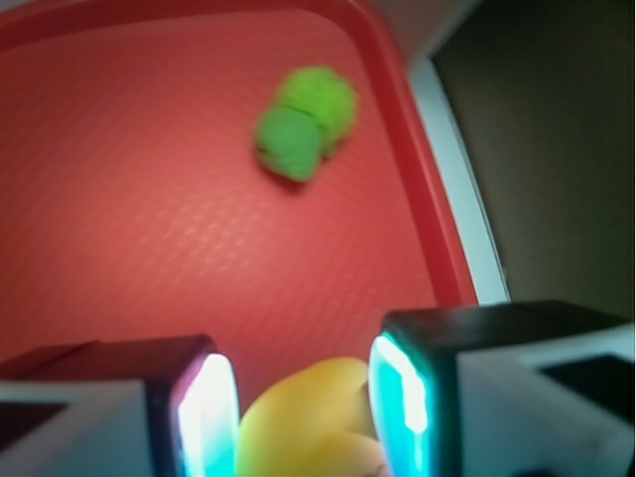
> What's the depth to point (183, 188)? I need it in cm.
17.1
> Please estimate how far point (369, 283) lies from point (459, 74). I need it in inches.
5.8
